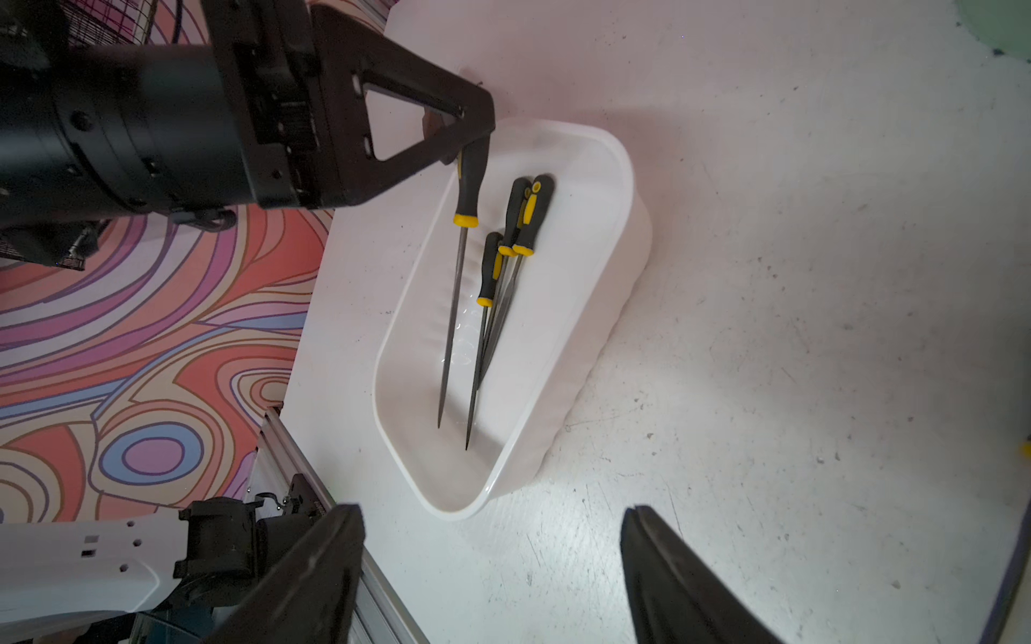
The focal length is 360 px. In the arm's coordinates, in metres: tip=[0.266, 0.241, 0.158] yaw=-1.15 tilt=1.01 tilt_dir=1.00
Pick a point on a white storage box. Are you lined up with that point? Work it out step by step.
White storage box: pixel (592, 291)
Going straight down, the gripper lands at: (678, 489)
Error right in the image ≈ -0.013 m
Error up in the image ≈ 0.094 m
Image right, in the arm's axes = (cos(yaw), sin(yaw)) = (cos(-1.15), sin(-1.15)) = (0.408, -0.913)
Image up, in the arm's axes = (-sin(yaw), cos(yaw)) = (0.913, 0.408)
Move = error right × image right + error up × image up = -0.013 × (0.408, -0.913) + 0.094 × (0.913, 0.408) = (0.081, 0.050) m
Goal = tip + move = (0.266, 0.241) + (0.081, 0.050) = (0.347, 0.291) m
Distance to move = √(0.081² + 0.050²) = 0.095 m
Lined up (within 0.02 m)? 0.095 ≥ 0.02, so no
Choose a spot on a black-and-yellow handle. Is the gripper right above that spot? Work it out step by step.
Black-and-yellow handle: pixel (492, 258)
Going straight down, the gripper lands at: (678, 489)
Error right in the image ≈ -0.128 m
Error up in the image ≈ 0.171 m
Image right, in the arm's axes = (cos(yaw), sin(yaw)) = (cos(-1.15), sin(-1.15)) = (0.408, -0.913)
Image up, in the arm's axes = (-sin(yaw), cos(yaw)) = (0.913, 0.408)
Move = error right × image right + error up × image up = -0.128 × (0.408, -0.913) + 0.171 × (0.913, 0.408) = (0.104, 0.187) m
Goal = tip + move = (0.266, 0.241) + (0.104, 0.187) = (0.370, 0.428) m
Distance to move = √(0.104² + 0.187²) = 0.214 m
Lined up (within 0.02 m)? 0.214 ≥ 0.02, so no
